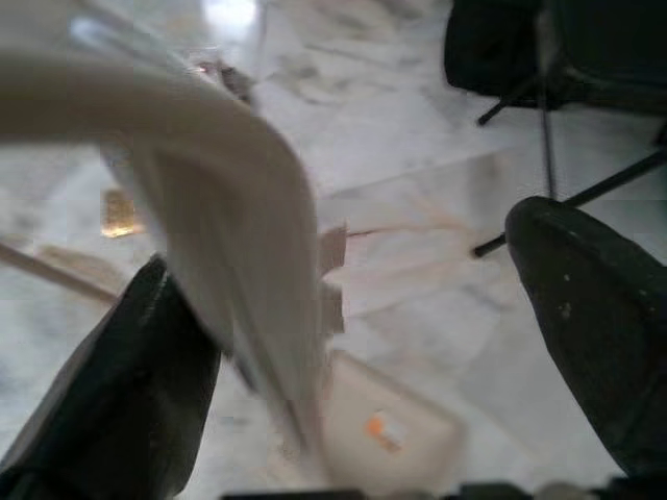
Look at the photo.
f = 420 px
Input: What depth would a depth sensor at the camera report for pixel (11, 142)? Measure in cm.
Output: 6.6 cm
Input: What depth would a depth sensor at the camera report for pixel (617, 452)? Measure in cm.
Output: 6.8 cm
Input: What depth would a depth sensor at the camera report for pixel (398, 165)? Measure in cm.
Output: 98.0 cm
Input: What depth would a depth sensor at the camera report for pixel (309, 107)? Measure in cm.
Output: 112.2 cm
